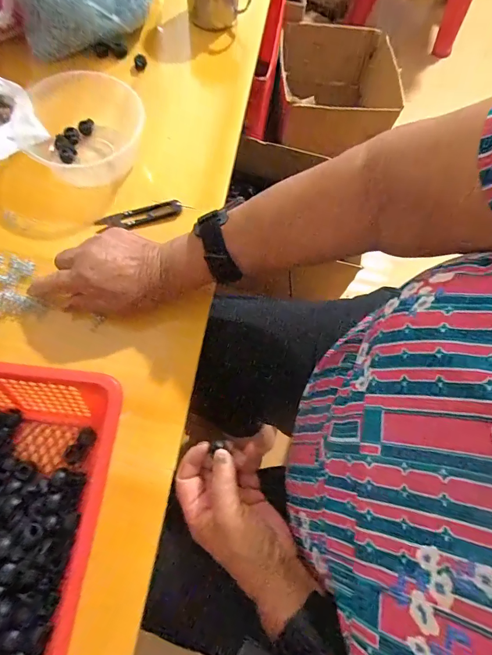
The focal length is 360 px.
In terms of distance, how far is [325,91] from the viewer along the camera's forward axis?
116.6cm

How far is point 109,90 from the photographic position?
0.459 meters

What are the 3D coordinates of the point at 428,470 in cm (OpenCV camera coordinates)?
(9.6, 7.6, 19.2)

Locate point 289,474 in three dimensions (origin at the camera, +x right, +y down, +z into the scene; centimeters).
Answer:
(4.2, 14.1, 34.6)

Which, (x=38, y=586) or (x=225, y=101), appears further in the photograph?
(x=225, y=101)

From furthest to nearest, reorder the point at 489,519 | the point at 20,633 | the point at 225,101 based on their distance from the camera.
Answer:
the point at 225,101 → the point at 20,633 → the point at 489,519

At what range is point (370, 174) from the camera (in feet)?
0.877

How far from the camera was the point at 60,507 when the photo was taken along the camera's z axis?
1.039 feet

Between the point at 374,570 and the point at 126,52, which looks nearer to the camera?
the point at 374,570

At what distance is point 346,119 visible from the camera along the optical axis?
35.46 inches

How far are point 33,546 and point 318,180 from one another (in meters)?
0.374

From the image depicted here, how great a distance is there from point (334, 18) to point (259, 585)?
194.4 centimetres

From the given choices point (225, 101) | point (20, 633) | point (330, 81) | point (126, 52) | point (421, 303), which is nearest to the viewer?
point (421, 303)

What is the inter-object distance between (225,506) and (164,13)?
74.9 cm

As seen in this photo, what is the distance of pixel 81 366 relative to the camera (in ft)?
1.193

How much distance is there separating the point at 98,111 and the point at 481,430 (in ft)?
1.745

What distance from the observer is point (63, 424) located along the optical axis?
0.353 metres

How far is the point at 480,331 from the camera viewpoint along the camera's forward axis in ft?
0.618

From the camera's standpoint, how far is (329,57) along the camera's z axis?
1.067m

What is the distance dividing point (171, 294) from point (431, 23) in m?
1.870

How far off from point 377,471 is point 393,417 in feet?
0.110

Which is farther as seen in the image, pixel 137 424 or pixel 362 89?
pixel 362 89

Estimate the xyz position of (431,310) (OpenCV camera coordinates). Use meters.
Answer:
(0.110, -0.010, 0.216)
